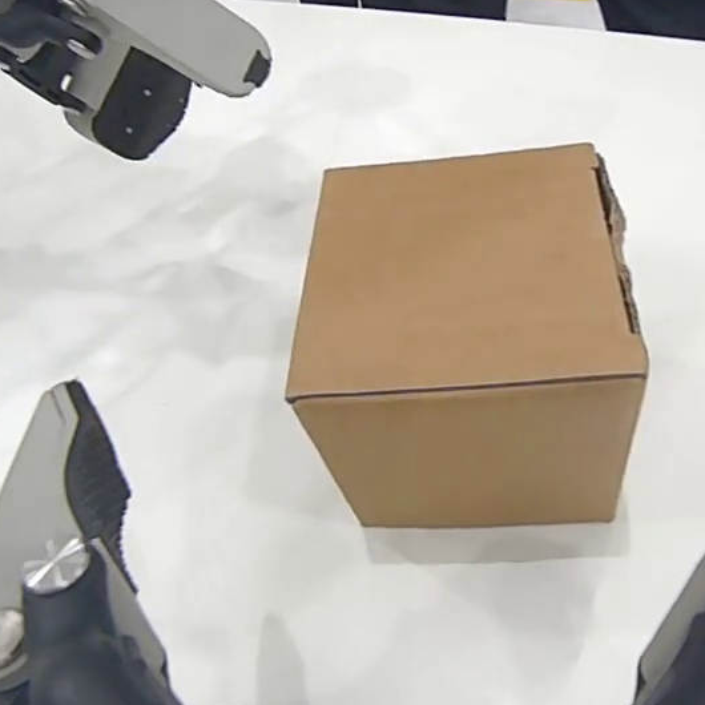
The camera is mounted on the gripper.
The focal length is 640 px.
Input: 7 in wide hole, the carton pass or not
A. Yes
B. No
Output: A
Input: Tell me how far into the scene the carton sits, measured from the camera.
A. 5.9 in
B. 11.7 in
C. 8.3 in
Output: A
